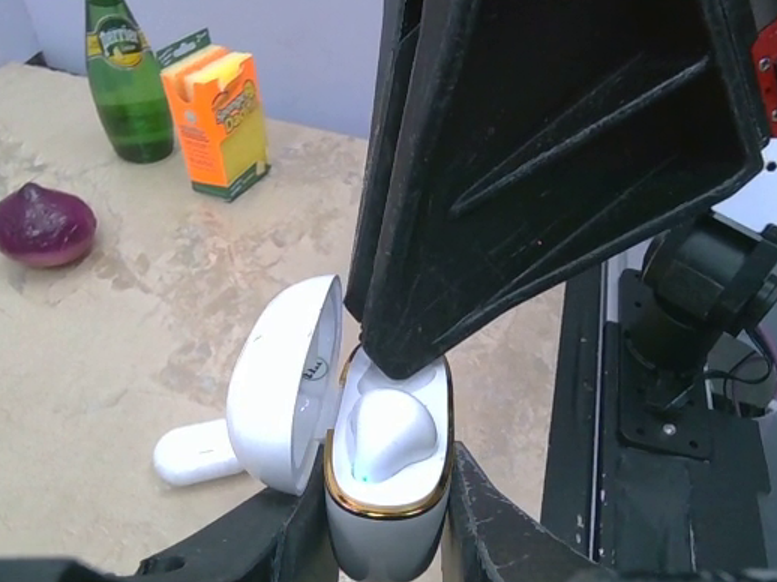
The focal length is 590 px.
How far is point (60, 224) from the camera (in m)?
0.468
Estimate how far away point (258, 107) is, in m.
0.562
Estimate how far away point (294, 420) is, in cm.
9.1
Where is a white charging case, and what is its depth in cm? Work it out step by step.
Pixel: (380, 428)
Edges: (235, 365), (441, 525)
Span in the image = √((441 - 235)² + (525 - 365)²) = 261 px
Real span ≈ 4.4 cm
Depth = focal length × real span / span in the image = 590 × 4.4 / 261 = 9.9 cm
